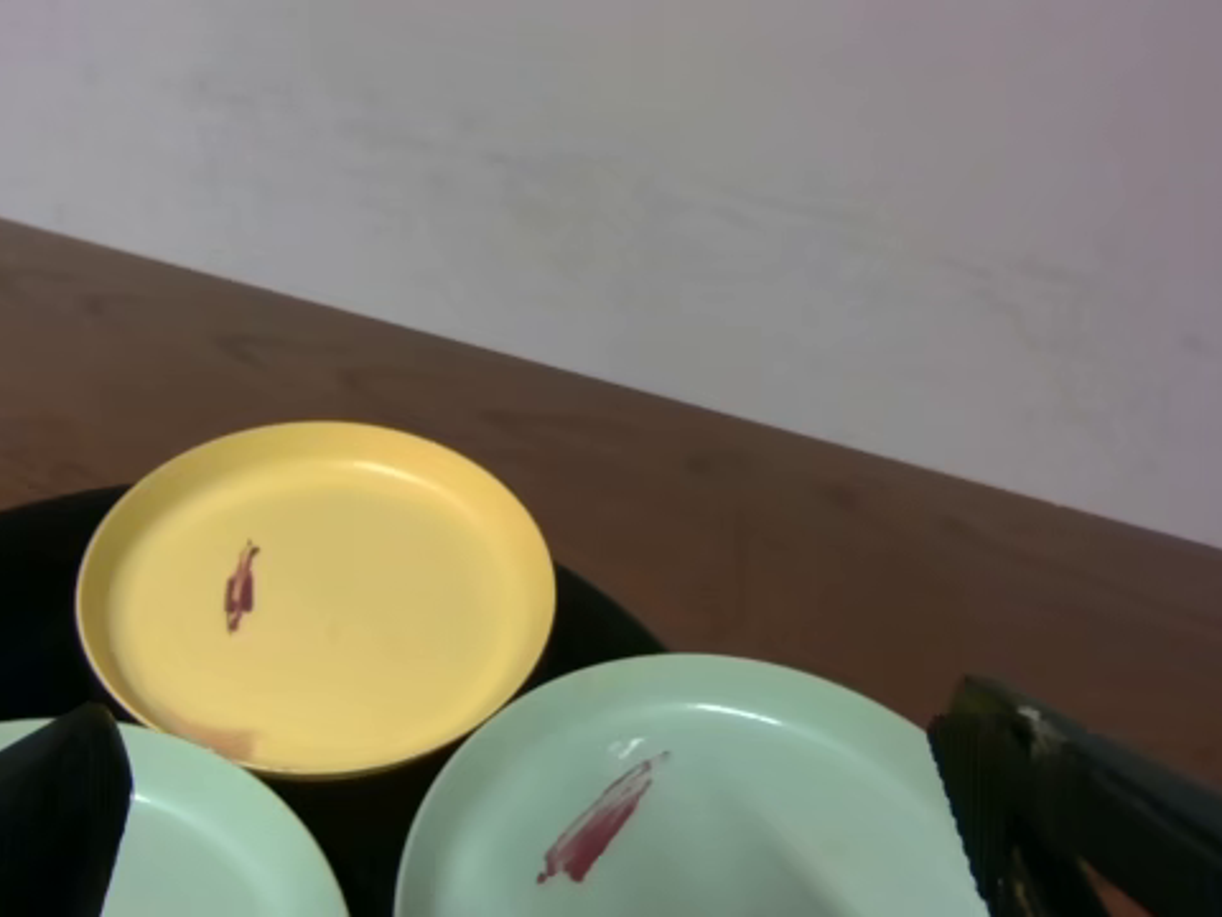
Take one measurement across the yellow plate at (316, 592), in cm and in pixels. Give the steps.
Real size ≈ 18.3 cm
Opposite edges: (77, 599), (556, 599)
Size in pixels = 556 − 77 = 479 px
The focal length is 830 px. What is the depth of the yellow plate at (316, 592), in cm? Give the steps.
Depth = focal length × real size ÷ size in pixels = 830 × 18.3 ÷ 479 = 31.7 cm
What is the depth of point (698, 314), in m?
0.58
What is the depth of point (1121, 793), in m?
0.07
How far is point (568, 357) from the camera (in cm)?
62.4
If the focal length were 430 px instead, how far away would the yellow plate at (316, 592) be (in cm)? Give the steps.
Depth = focal length × real size ÷ size in pixels = 430 × 18.3 ÷ 479 = 16.4 cm
